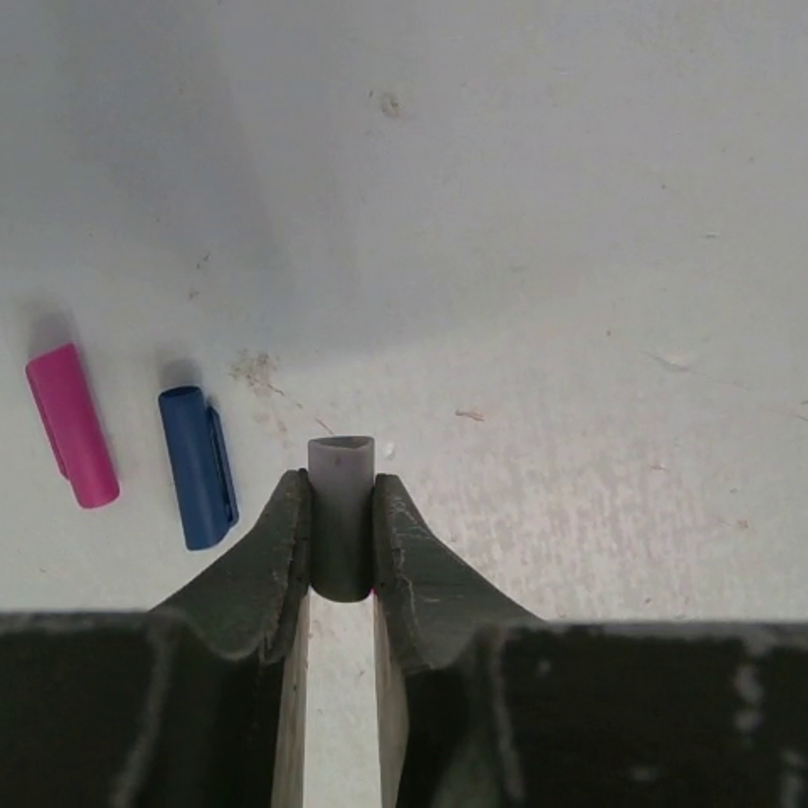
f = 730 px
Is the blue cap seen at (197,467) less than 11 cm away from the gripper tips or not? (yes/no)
Yes.
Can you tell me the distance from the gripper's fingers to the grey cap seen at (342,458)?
Measured from the fingertips, the grey cap seen at (342,458) is 21 mm away.
